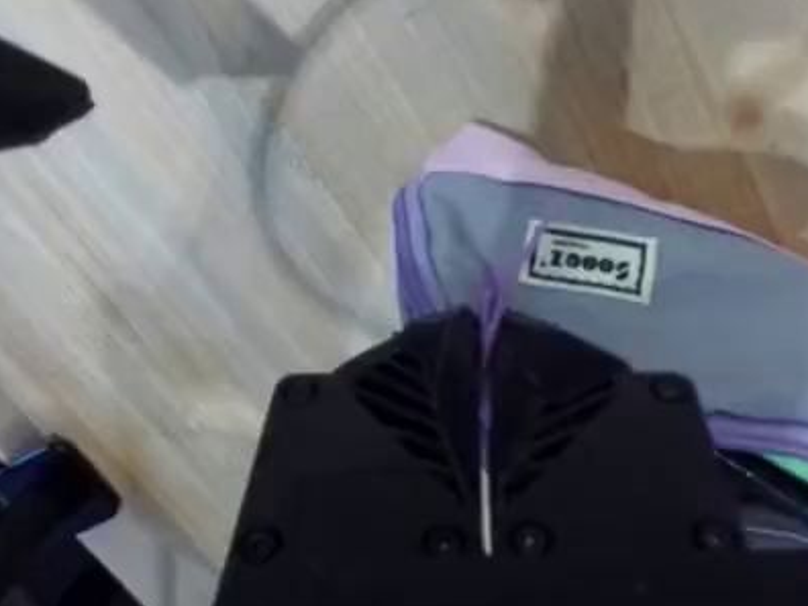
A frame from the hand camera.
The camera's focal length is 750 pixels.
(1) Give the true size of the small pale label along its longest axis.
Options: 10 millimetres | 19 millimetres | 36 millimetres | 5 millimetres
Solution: 36 millimetres
